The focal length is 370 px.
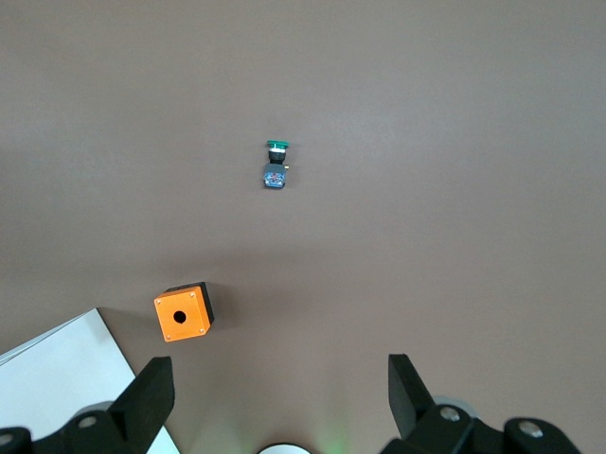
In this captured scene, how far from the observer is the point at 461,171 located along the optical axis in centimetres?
63.9

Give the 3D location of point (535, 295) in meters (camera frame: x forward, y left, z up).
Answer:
(0.668, -0.423, -0.123)

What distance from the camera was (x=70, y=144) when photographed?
640 millimetres

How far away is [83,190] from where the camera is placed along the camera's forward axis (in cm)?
65.0

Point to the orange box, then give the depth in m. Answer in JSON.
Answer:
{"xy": [185, 312], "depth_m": 0.612}

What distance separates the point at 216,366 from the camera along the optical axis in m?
0.693

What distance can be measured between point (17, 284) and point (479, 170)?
0.865 m

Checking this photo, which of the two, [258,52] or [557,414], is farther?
[557,414]

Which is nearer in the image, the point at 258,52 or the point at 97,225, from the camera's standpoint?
the point at 258,52

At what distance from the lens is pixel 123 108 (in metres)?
0.631

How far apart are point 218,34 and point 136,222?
1.168 ft

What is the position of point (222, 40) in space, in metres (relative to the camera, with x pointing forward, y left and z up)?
(0.614, 0.138, 0.318)

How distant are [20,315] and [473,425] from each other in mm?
828

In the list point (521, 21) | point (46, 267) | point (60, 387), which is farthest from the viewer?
point (46, 267)

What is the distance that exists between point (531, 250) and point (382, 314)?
29.3cm

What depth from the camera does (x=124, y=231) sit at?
65.9 cm

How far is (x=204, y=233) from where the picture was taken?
0.659 m

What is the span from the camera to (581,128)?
2.052 ft
